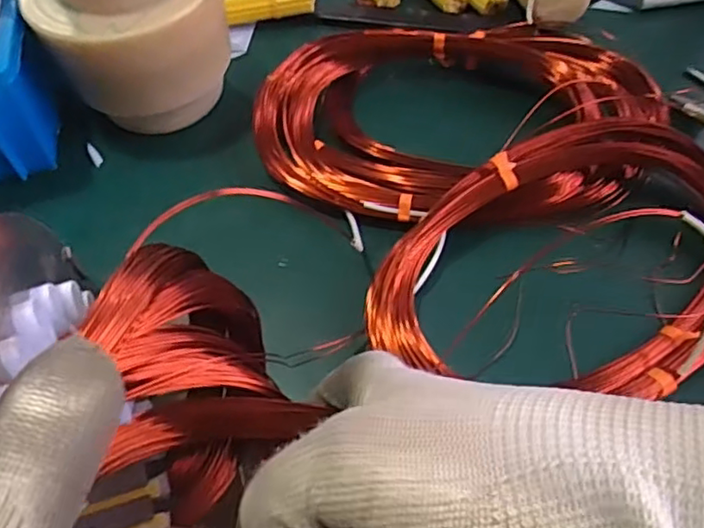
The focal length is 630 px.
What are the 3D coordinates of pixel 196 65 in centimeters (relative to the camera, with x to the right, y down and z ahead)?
(-9.1, -11.6, 37.1)

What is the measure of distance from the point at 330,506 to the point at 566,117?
0.314 metres

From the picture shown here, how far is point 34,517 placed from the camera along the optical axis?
0.303ft

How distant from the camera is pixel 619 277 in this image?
34.0cm

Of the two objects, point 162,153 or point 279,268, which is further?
point 162,153

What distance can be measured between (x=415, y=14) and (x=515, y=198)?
181 millimetres

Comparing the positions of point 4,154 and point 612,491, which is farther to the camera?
point 4,154

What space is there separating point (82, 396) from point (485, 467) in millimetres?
72

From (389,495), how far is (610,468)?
0.130 feet

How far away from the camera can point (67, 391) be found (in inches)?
4.08

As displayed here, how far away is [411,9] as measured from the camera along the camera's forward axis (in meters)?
0.465

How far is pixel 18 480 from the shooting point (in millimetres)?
92

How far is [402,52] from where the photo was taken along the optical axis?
1.450 feet

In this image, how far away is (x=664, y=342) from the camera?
0.308 meters

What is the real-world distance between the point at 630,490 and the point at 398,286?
8.33 inches

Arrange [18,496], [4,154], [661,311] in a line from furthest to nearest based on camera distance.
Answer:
[4,154] → [661,311] → [18,496]

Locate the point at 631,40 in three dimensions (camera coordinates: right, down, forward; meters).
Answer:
(0.194, -0.155, 0.439)

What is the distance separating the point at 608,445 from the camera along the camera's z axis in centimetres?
11.5

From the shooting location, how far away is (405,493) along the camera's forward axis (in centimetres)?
11.7

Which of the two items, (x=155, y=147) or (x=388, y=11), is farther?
(x=388, y=11)

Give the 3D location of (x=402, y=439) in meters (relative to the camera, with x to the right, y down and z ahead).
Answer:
(0.010, 0.034, 0.122)

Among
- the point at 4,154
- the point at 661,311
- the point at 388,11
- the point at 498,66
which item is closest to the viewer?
the point at 661,311
